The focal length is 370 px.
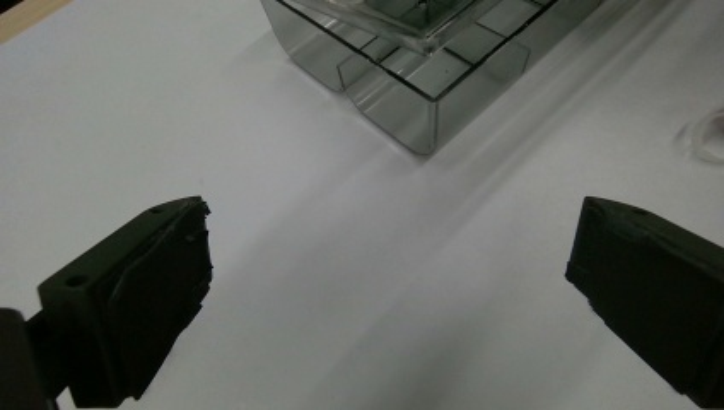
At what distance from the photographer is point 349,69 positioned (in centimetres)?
17.0

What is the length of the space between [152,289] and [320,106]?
0.490ft

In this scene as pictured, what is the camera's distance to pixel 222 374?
0.474ft

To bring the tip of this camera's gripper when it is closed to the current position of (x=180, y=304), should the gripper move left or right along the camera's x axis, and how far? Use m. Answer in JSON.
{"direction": "left", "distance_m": 0.048}

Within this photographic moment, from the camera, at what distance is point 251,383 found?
14.2cm

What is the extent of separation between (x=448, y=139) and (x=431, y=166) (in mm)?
16

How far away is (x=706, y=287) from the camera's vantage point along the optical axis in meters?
0.06

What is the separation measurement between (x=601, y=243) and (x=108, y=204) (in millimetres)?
214

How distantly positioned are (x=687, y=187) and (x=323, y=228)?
0.15 meters

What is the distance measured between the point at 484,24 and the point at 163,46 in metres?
0.20

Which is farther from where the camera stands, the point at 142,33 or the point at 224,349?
the point at 142,33

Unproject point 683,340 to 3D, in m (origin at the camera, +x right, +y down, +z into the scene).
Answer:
(0.057, 0.024, 0.066)

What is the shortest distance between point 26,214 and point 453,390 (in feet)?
0.75

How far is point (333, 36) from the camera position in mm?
159

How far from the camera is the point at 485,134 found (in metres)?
0.18

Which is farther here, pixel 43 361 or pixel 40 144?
pixel 40 144

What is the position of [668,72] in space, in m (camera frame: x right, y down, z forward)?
(0.147, -0.064, 0.177)

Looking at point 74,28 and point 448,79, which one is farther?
point 74,28

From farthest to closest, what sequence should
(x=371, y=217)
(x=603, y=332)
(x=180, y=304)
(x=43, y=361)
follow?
(x=371, y=217)
(x=603, y=332)
(x=180, y=304)
(x=43, y=361)

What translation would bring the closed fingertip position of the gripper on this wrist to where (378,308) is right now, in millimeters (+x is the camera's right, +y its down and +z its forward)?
(-4, 39, 36)

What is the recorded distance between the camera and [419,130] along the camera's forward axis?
0.526 ft

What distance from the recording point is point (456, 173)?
16.9cm

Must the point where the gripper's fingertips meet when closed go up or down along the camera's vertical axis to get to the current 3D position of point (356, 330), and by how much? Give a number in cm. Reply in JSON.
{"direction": "down", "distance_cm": 4.7}

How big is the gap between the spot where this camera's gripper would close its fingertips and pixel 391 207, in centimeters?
5.5

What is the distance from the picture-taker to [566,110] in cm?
17.6

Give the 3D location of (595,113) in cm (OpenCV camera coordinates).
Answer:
(10.9, -4.3, 17.3)

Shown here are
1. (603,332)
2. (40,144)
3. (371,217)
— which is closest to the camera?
(603,332)
